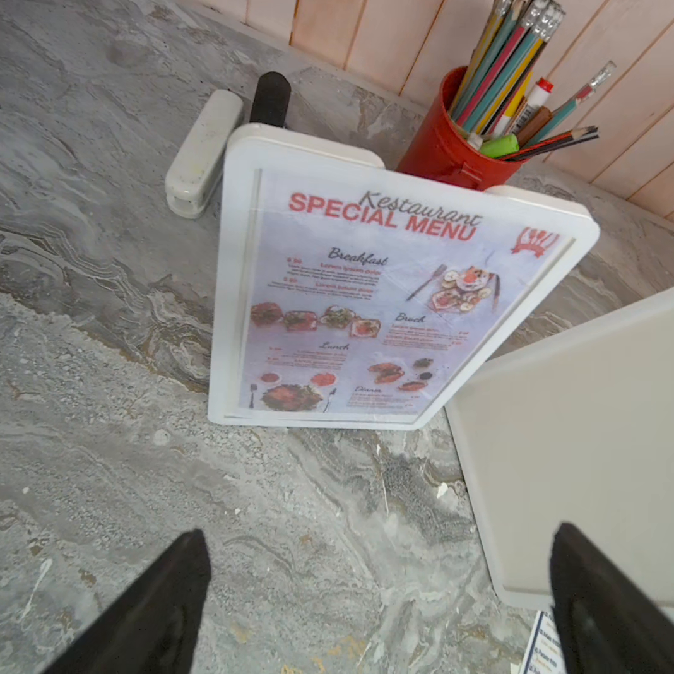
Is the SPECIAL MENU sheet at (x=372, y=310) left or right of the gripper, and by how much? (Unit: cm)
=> left 0.3
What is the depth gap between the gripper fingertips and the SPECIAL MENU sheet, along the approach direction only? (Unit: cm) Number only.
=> 13.4
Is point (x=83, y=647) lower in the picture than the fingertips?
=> yes
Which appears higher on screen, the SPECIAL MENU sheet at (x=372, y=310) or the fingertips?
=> the SPECIAL MENU sheet at (x=372, y=310)
